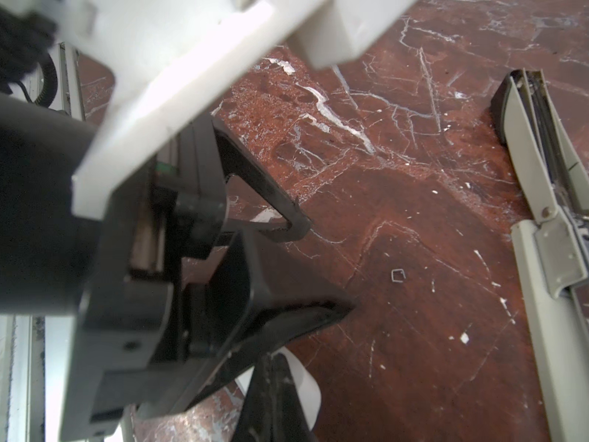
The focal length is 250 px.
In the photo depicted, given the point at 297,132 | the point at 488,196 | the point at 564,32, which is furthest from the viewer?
the point at 564,32

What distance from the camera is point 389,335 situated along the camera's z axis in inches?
5.85

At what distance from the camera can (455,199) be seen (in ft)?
0.651

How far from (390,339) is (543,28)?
0.398 meters

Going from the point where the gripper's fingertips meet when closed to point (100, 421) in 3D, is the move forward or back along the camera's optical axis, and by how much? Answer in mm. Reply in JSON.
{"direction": "back", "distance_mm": 35}

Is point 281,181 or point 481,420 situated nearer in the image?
point 481,420

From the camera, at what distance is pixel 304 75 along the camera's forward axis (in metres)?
0.292

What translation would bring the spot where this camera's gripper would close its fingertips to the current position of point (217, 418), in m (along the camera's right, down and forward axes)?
(-0.029, 0.046, 0.032)

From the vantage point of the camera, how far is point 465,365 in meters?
0.142

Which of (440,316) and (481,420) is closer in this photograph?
(481,420)

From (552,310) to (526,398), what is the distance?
4.6cm

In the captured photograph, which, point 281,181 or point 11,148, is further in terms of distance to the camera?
point 281,181

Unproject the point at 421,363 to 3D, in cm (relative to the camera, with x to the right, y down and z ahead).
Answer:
(6.7, 7.2, 14.2)

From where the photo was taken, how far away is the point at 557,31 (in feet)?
1.046

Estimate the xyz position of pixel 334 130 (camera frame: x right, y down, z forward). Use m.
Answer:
(0.036, -0.080, 0.241)

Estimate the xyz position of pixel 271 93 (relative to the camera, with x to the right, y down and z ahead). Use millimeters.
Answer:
(-28, -132, 276)

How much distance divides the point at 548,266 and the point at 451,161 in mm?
94

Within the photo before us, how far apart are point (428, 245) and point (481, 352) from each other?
0.062 meters

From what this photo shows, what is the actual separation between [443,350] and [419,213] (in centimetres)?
8.6

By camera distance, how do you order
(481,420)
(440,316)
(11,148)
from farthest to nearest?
(440,316) > (481,420) > (11,148)

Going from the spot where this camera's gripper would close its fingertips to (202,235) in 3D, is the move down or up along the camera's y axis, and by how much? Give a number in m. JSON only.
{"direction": "up", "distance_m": 0.047}

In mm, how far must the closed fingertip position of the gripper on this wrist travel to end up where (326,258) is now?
91

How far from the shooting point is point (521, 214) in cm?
19.1

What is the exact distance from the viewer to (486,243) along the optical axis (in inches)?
7.05

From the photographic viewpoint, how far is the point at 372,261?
172 millimetres

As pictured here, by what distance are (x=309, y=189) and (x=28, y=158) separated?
0.170 m

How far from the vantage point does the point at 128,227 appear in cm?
4.5
